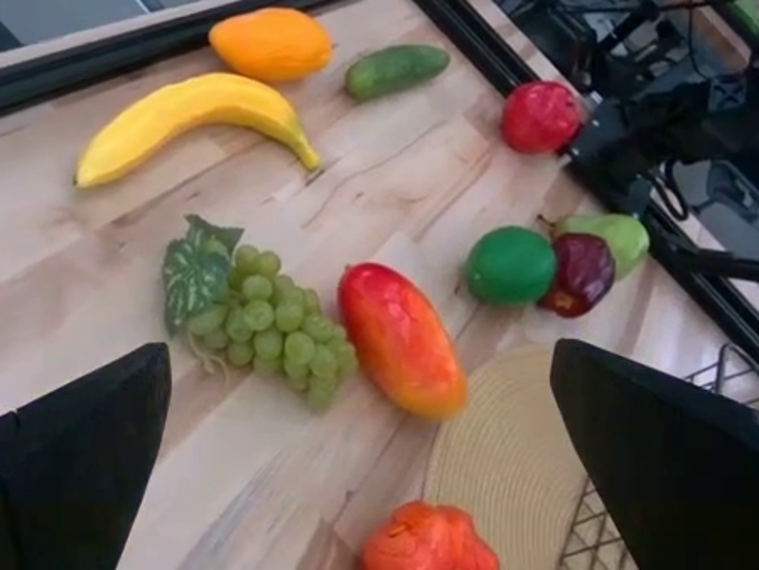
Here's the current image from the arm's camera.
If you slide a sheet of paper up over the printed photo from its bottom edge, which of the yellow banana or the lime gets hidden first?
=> The lime
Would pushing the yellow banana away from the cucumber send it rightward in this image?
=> No
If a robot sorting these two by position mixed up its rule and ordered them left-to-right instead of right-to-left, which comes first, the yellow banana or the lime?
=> The yellow banana
